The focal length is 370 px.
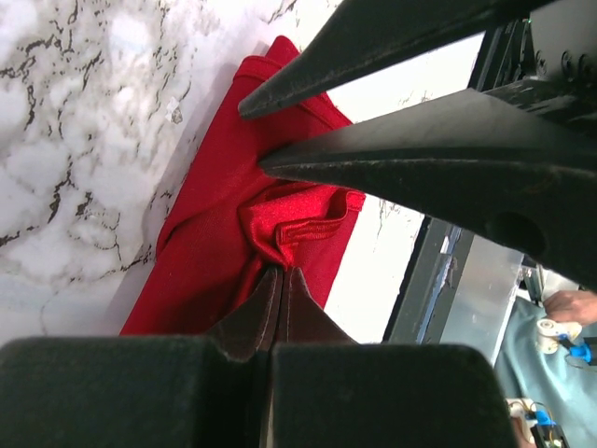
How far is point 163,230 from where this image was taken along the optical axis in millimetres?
112

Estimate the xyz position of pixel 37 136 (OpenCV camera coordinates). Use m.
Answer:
(-0.062, -0.022, 0.086)

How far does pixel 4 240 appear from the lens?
85 mm

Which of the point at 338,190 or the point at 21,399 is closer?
the point at 21,399

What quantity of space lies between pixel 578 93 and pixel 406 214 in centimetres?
18.3

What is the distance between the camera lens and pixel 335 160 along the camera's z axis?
0.282ft

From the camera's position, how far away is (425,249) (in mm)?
305

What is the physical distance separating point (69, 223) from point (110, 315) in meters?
0.031

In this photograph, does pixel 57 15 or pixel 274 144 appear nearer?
pixel 57 15

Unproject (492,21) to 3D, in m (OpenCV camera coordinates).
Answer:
(0.025, -0.027, 0.047)

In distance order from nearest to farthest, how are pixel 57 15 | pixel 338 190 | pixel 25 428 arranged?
pixel 25 428 < pixel 57 15 < pixel 338 190

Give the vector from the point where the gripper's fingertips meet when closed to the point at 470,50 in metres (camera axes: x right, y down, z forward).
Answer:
(0.139, -0.157, 0.133)

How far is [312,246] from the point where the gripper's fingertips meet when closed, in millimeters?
18

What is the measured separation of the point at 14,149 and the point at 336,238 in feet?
0.392

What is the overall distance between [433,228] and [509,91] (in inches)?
9.26

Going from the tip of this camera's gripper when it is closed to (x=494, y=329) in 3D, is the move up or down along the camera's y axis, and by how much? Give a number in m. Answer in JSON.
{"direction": "down", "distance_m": 0.160}

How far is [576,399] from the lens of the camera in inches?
29.19

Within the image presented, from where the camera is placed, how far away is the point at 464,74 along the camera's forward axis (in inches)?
11.13

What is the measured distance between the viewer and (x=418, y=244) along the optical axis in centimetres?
29.1

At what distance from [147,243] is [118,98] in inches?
1.67

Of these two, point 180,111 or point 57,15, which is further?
point 180,111

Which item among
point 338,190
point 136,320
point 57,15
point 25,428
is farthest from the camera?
point 338,190

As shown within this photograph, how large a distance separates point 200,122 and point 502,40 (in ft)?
1.087

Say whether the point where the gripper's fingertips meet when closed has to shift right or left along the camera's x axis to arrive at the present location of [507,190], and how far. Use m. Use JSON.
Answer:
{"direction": "right", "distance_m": 0.037}

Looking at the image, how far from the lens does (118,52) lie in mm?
95

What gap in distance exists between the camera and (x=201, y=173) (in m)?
0.115

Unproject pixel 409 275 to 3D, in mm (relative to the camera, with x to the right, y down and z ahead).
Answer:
(85, 37, 289)
